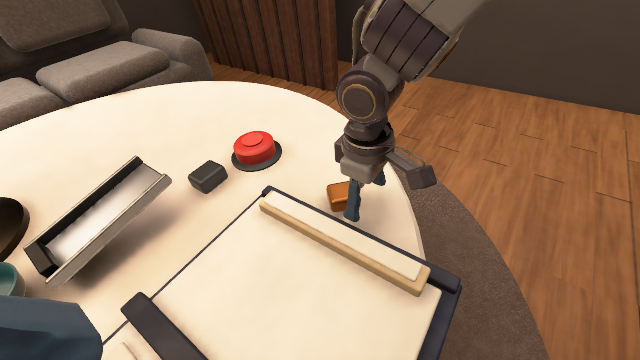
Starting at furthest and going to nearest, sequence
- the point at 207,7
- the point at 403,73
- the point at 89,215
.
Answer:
the point at 207,7
the point at 89,215
the point at 403,73

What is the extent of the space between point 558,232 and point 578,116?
3.567ft

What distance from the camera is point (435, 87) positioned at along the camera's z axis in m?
2.24

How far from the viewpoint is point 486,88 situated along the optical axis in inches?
84.98

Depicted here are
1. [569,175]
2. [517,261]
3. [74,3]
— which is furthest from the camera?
[74,3]

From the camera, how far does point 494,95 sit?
6.808 ft

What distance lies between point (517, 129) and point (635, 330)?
1197mm

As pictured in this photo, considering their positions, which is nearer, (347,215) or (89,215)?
(347,215)

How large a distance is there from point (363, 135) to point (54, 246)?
484 millimetres

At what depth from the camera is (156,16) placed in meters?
2.75

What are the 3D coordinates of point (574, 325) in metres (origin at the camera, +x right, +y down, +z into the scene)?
(0.898, 0.513, 0.960)

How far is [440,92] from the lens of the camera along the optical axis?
2177mm

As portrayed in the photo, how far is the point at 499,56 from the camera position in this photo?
199.5 centimetres

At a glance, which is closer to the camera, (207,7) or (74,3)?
(74,3)

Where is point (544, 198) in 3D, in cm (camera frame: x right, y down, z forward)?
(112.0, 9.2, 135.8)

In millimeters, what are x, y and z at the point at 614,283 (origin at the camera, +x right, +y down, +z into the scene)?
(1133, 398, 1047)

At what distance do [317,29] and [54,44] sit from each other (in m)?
1.76

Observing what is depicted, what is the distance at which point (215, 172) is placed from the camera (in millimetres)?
514

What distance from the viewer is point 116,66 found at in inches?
63.83

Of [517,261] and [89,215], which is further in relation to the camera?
[517,261]

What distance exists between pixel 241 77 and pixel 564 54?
2.58 metres

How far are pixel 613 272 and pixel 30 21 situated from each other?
3.21 m

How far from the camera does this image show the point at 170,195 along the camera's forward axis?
1.717 ft
